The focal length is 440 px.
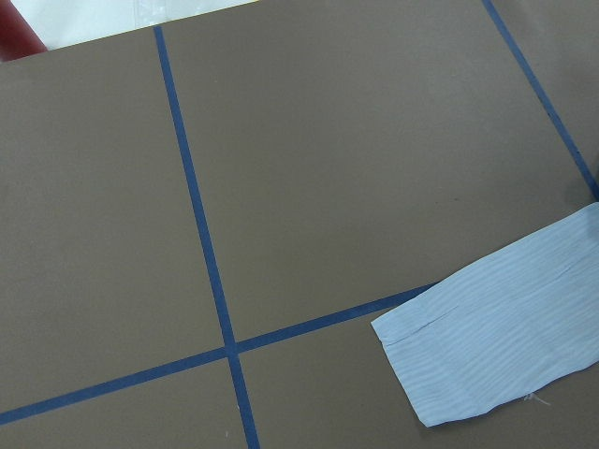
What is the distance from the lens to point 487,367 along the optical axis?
1.290 feet

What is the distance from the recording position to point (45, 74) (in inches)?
20.21

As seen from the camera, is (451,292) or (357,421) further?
(451,292)

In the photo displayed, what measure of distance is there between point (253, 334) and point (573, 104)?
431 mm

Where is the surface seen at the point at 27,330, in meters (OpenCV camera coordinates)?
(-0.259, 0.099, 0.413)

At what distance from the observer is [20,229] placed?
448 mm

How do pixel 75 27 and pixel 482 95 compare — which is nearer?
pixel 482 95

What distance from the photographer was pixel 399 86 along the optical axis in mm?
499

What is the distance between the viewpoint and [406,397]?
388 mm

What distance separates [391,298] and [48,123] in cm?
42.2

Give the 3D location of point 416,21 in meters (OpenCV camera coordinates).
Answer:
(0.143, -0.250, 0.530)

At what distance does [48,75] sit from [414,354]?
1.681 ft

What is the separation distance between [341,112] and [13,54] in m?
0.464

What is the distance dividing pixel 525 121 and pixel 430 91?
0.109 meters

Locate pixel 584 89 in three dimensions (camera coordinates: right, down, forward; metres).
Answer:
(0.324, -0.157, 0.494)

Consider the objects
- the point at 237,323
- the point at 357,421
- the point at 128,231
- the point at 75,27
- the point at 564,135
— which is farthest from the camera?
the point at 75,27

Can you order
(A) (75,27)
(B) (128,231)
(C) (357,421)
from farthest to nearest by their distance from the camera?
1. (A) (75,27)
2. (B) (128,231)
3. (C) (357,421)

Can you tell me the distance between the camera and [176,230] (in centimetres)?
44.4

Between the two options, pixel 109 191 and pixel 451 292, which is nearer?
pixel 451 292

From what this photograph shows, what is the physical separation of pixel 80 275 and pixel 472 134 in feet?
1.423

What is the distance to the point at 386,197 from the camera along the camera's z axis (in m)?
0.453

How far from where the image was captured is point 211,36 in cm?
52.8

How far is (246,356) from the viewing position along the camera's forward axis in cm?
40.2
